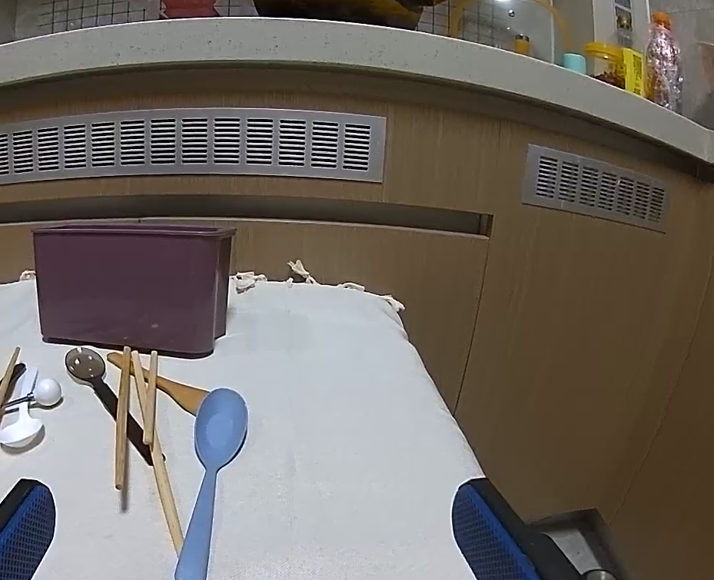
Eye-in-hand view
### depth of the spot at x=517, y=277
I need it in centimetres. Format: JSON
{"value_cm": 62.9}

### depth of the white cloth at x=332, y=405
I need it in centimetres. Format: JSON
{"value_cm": 35.5}

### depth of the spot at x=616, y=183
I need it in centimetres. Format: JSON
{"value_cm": 61.3}

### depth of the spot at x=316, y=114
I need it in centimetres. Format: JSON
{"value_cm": 52.5}

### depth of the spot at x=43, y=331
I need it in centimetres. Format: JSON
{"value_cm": 38.0}

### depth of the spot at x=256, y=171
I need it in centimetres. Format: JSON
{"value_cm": 53.3}

